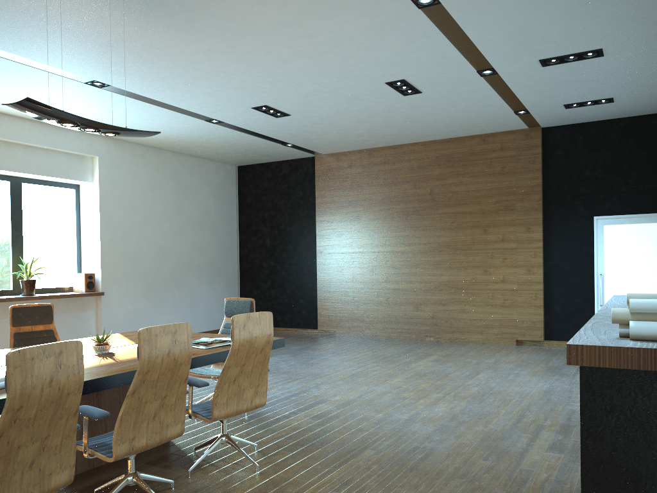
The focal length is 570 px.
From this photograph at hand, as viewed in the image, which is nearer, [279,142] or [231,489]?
[231,489]

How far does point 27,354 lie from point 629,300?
2.28 m

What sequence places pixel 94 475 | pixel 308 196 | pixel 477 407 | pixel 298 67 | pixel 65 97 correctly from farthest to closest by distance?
pixel 308 196
pixel 65 97
pixel 298 67
pixel 477 407
pixel 94 475

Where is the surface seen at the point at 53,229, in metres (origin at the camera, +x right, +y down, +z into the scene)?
(-4.58, -0.72, 9.47)

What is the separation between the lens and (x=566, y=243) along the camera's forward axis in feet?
31.1

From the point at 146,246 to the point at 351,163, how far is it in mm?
4268

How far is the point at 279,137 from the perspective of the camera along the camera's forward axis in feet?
33.0

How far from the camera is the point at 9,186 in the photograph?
28.9 ft

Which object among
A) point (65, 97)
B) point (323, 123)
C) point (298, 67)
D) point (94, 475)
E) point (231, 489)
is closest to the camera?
point (231, 489)

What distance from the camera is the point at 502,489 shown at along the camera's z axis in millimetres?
3625

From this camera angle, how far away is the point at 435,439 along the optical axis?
4678 mm

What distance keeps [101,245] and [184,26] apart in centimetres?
533

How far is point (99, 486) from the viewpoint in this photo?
12.4ft

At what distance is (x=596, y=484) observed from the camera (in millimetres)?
1485

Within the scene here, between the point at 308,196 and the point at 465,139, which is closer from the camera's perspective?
the point at 465,139

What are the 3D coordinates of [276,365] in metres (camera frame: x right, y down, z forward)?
(-0.76, 1.35, 8.25)

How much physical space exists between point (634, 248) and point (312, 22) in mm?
6535

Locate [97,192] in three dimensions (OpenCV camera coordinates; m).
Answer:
(-3.93, -1.37, 9.66)

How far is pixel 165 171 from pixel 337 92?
4.81 metres

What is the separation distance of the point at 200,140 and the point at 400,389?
6.08 m

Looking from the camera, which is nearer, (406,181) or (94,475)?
(94,475)

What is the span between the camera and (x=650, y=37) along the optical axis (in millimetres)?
5803

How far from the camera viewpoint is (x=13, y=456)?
2447 mm
